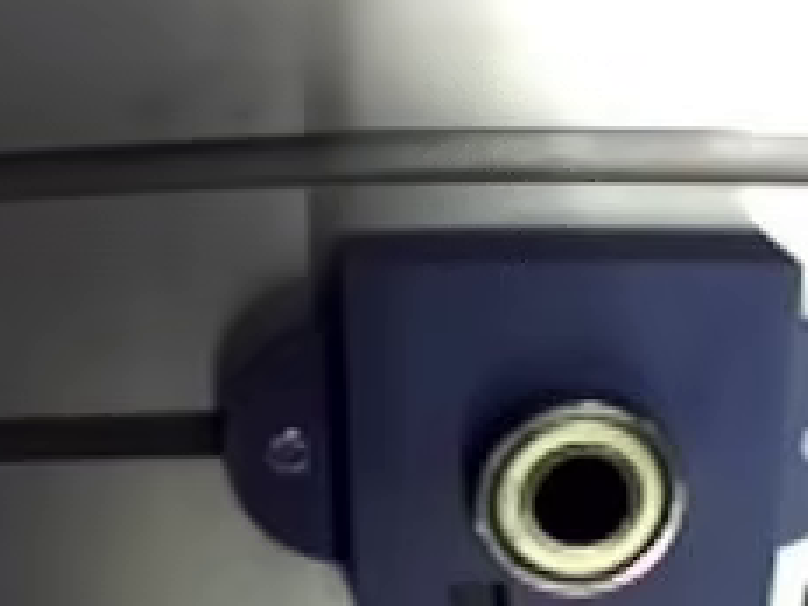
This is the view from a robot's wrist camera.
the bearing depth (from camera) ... 22 cm
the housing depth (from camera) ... 21 cm
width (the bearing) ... 3 cm
